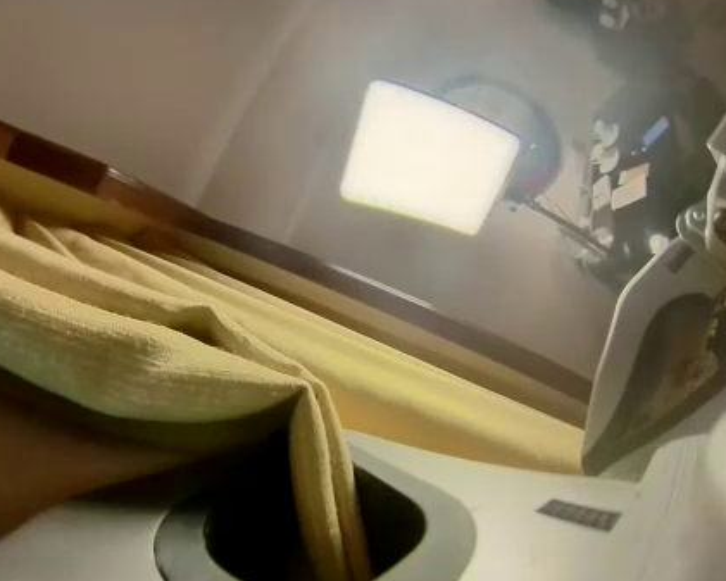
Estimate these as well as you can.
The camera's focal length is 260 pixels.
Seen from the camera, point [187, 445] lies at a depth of 2.9 inches.
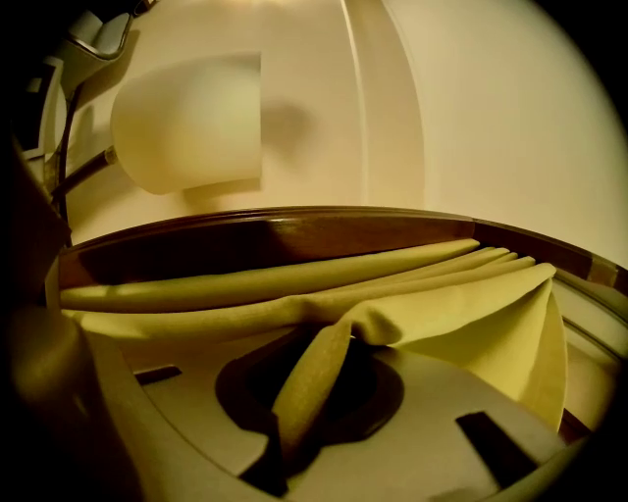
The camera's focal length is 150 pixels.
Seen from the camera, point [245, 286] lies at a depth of 5.0 inches.
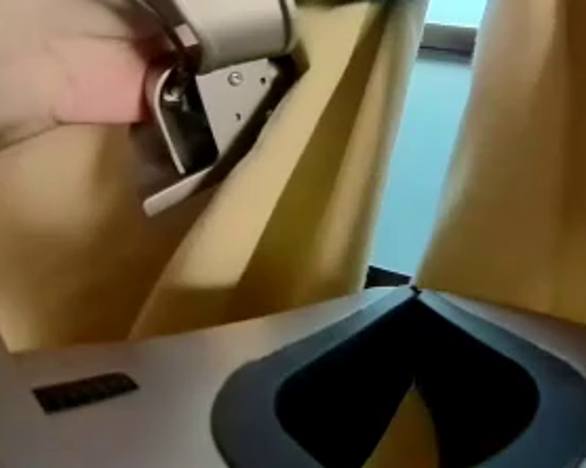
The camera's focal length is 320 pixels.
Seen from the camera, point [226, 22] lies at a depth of 3.3 inches.
